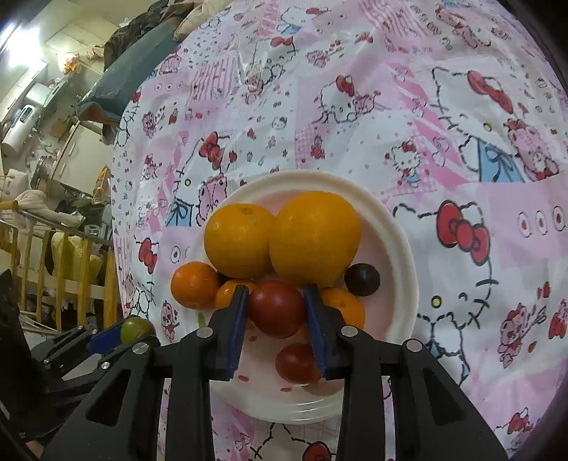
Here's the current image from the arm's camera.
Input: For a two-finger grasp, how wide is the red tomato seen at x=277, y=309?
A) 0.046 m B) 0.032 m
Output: B
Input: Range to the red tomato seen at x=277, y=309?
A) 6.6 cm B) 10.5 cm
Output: B
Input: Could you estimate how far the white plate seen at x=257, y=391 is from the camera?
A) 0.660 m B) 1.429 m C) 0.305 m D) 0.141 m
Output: D
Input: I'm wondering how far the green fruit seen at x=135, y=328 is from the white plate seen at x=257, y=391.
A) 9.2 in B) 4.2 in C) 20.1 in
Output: B
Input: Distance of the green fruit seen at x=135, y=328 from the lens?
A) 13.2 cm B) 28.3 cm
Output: A
